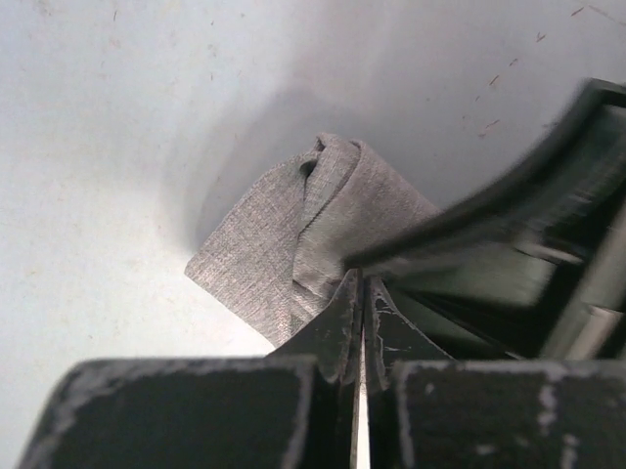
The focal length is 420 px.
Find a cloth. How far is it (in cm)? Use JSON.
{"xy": [332, 202], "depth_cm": 16.0}
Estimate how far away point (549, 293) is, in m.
0.12
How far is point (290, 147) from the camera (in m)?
0.17
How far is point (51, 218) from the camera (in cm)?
16.6
